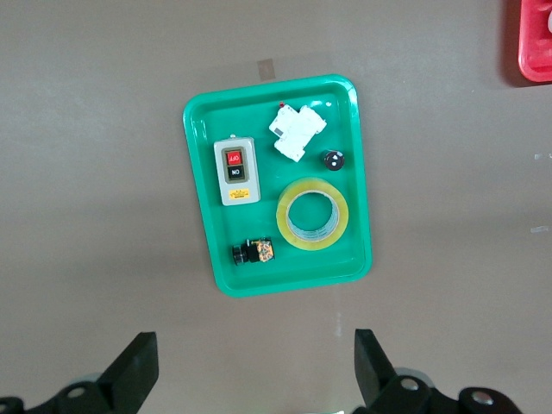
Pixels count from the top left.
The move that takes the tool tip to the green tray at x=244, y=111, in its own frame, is 4.4 cm left, 18.6 cm up and 38.1 cm forward.
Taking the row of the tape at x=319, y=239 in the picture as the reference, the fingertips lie below it.
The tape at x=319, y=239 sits 37.4 cm from the gripper's fingertips.
